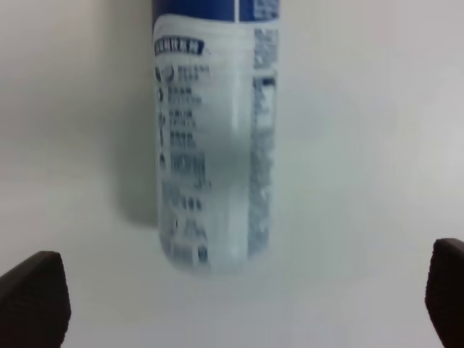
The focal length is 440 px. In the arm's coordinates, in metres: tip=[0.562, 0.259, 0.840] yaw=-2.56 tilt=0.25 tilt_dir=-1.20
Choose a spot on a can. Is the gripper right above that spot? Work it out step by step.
Can: at (214, 46)
Spot straight below the gripper: (235, 223)
Offset right in the image ~ -0.005 m
Offset up in the image ~ 0.065 m
Image right, in the arm's axes = (cos(yaw), sin(yaw)) = (cos(-2.56), sin(-2.56)) = (-0.836, -0.549)
Image up, in the arm's axes = (-sin(yaw), cos(yaw)) = (0.549, -0.836)
Move = offset right * image right + offset up * image up = -0.005 * (-0.836, -0.549) + 0.065 * (0.549, -0.836) = (0.040, -0.052) m
New position = tip + move = (0.562, 0.259) + (0.040, -0.052) = (0.602, 0.207) m
Length of the move = sqrt(0.040**2 + (-0.052)**2) = 0.066 m
Lined up (within 0.02 m)? 0.066 >= 0.02, so no
